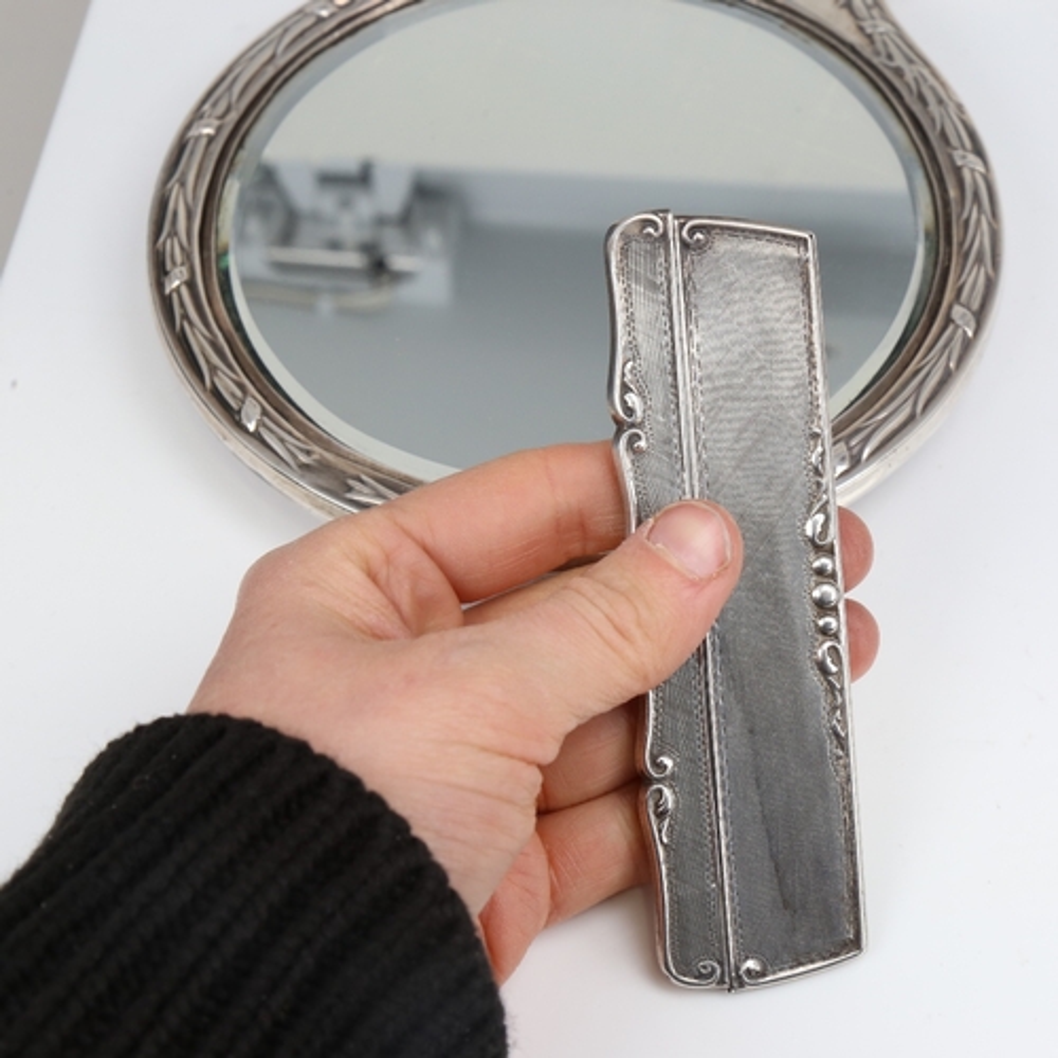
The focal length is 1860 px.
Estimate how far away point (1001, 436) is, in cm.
40.9
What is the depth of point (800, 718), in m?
0.352
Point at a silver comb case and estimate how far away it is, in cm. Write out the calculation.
Position in the image: (779, 618)
Edges: (709, 219), (773, 980)
Apparent size = sqrt((773 - 709)^2 + (980 - 219)^2) = 764 px
True size: about 14.3 cm
Depth = focal length * true size / apparent size = 1860 * 14.3 / 764 = 34.8 cm
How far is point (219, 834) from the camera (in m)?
0.297
